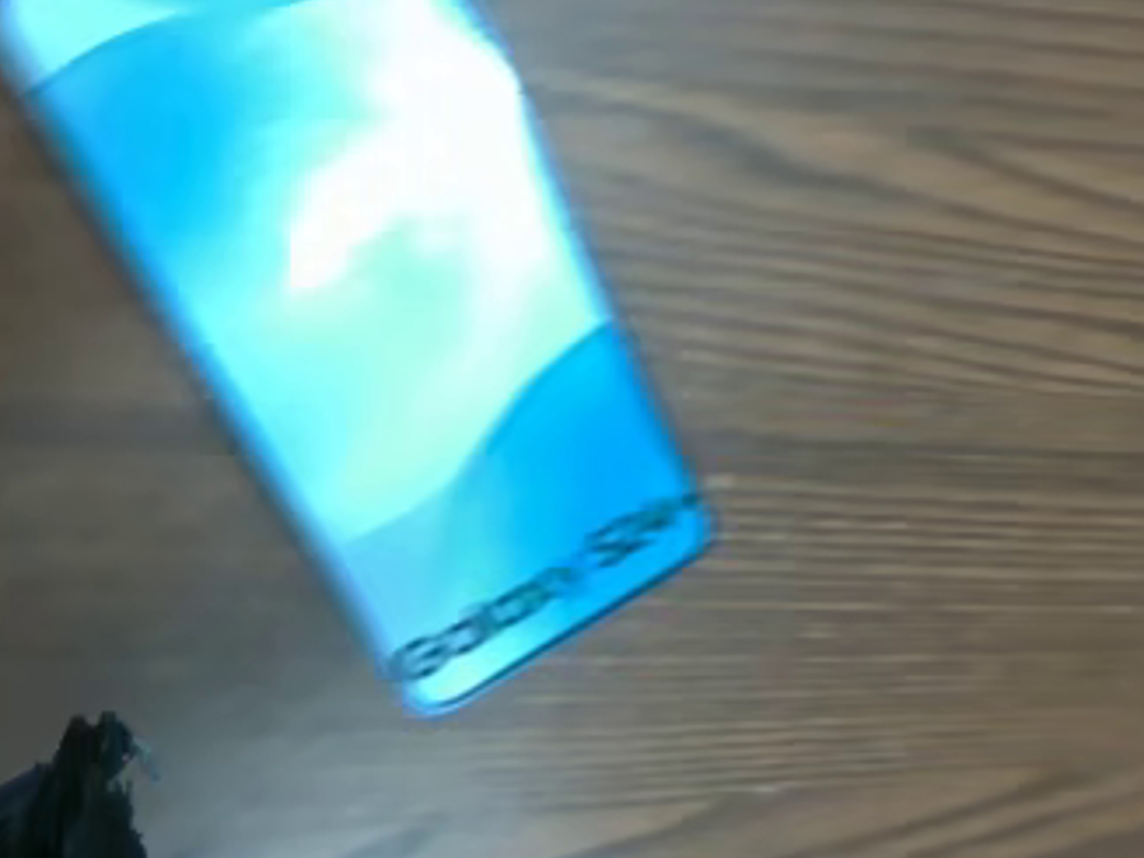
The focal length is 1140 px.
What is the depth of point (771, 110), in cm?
24.7
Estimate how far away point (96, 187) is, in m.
0.195
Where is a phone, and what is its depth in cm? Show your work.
Position in the image: (250, 57)
Opposite edges: (196, 364), (544, 149)
Apparent size = sqrt((544 - 196)**2 + (364 - 149)**2) = 409 px
Actual size ~ 7.6 cm
Depth = focal length * actual size / apparent size = 1140 * 7.6 / 409 = 21.2 cm
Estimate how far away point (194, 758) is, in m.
0.227
